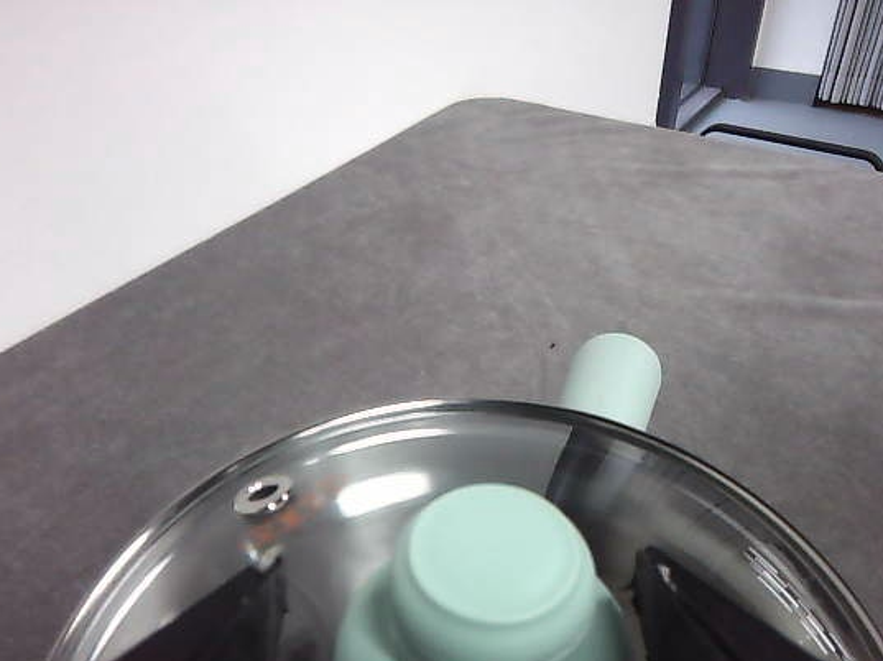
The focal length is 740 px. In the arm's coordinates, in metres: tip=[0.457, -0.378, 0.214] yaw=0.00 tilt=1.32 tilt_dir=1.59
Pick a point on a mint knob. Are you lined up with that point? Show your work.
Mint knob: pixel (489, 632)
Spot straight below the gripper: (466, 574)
Gap right in the image ≈ 0.003 m
Gap up in the image ≈ -0.019 m
Image right, in the arm's axes = (cos(yaw), sin(yaw)) = (cos(0.00), sin(0.00)) = (1.000, 0.000)
Image up, in the arm's axes = (-sin(yaw), cos(yaw)) = (0.000, 1.000)
Move = gap right * image right + gap up * image up = 0.003 * (1.000, 0.000) + (-0.019) * (0.000, 1.000) = (0.003, -0.019) m
Goal = tip + move = (0.457, -0.378) + (0.003, -0.019) = (0.460, -0.397) m
Length of the move = sqrt(0.003^2 + (-0.019)^2) = 0.019 m
Lined up (within 0.02 m)? 0.019 < 0.02, so yes
